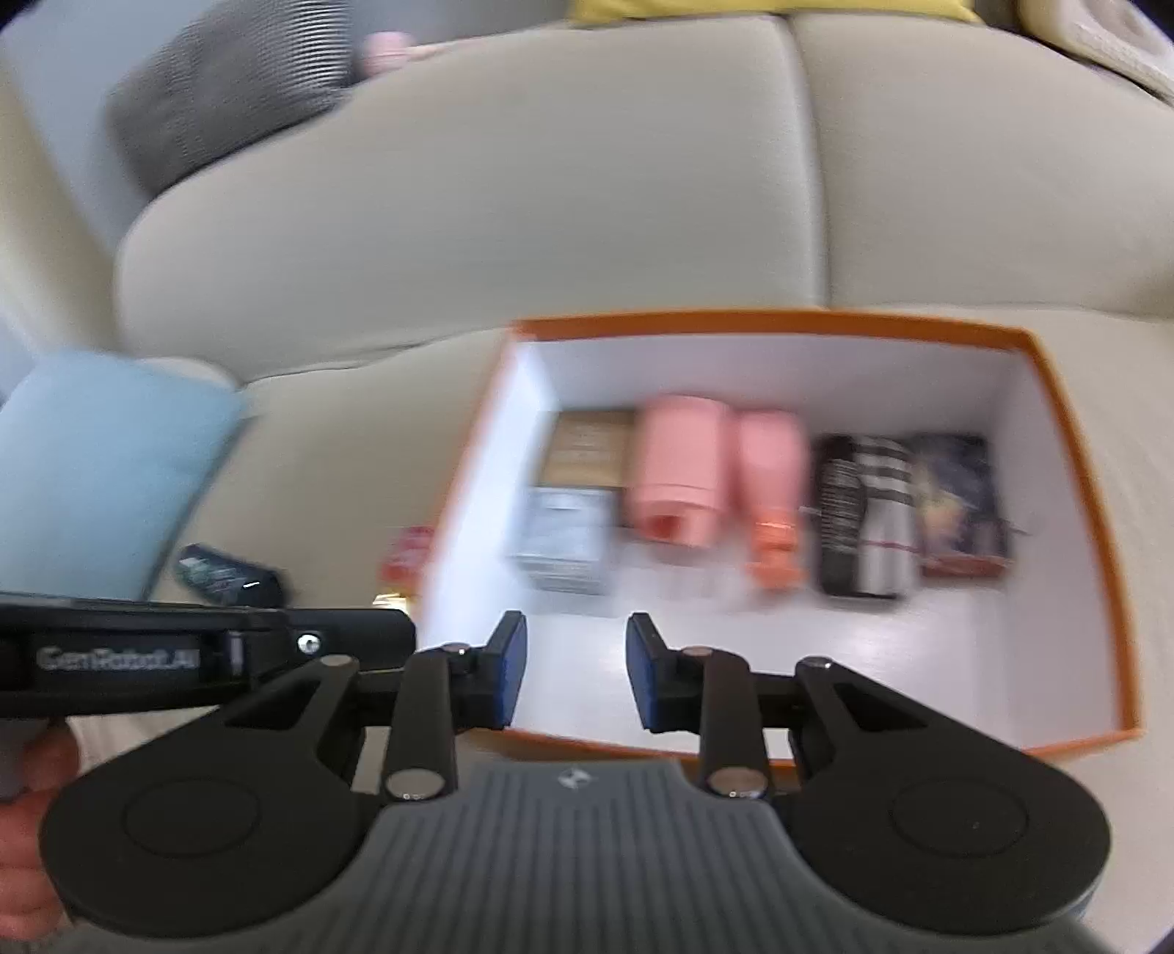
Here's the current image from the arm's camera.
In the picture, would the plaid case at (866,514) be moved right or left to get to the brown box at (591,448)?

left

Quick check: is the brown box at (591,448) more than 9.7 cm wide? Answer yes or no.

No.

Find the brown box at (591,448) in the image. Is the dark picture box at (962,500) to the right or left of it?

right

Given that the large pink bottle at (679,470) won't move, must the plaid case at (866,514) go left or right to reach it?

left

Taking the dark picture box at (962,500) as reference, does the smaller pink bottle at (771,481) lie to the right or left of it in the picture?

left

